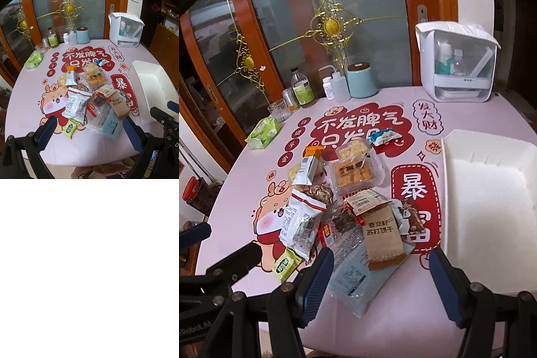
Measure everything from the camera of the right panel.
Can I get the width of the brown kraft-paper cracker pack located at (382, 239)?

Approximately 5.9 centimeters

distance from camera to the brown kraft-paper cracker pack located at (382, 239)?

Approximately 28.9 centimeters

